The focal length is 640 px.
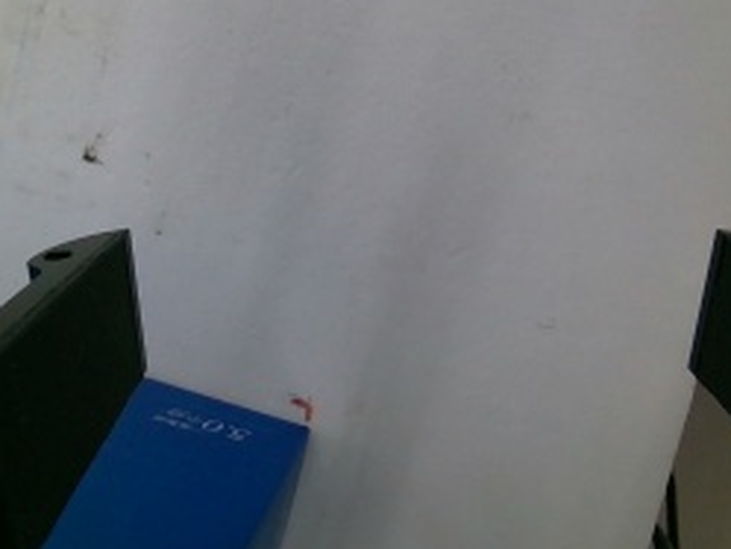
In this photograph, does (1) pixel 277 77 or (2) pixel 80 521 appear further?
(1) pixel 277 77

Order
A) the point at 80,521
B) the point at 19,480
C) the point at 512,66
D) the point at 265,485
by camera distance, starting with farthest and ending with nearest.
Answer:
1. the point at 512,66
2. the point at 265,485
3. the point at 80,521
4. the point at 19,480

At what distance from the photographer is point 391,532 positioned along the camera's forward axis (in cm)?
25.9

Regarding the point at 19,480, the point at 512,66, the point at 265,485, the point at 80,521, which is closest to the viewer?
the point at 19,480

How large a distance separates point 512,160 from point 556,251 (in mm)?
39

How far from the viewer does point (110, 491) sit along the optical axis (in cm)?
18.3

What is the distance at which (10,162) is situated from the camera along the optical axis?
0.862ft

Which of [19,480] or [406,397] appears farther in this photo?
[406,397]

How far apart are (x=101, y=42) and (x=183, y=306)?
4.48 inches

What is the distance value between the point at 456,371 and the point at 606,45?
0.138m

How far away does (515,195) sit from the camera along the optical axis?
0.246 meters

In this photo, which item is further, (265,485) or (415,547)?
(415,547)

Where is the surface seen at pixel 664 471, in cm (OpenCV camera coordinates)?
(11.6, 7.6, 25.0)

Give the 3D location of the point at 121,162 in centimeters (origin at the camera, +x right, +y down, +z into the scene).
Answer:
(-10.0, -4.6, 25.9)

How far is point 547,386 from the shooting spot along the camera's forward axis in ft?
0.823

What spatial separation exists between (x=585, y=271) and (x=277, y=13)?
15.8 cm

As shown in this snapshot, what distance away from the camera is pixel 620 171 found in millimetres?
243

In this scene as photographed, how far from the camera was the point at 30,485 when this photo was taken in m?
0.072

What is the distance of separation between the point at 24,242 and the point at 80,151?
0.045 m

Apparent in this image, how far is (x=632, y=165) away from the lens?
242 mm

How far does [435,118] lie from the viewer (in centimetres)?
24.7

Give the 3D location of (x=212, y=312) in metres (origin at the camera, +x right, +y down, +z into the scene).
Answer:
(-0.062, 0.015, 0.259)

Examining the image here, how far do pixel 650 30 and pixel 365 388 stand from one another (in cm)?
17.6
